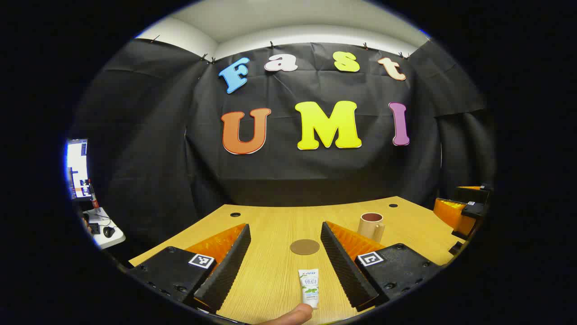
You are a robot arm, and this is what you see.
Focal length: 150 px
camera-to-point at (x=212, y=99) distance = 75.6 centimeters
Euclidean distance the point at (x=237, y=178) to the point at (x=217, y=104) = 55.1 centimeters
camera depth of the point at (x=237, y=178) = 76.8 centimeters
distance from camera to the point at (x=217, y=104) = 76.5 centimeters
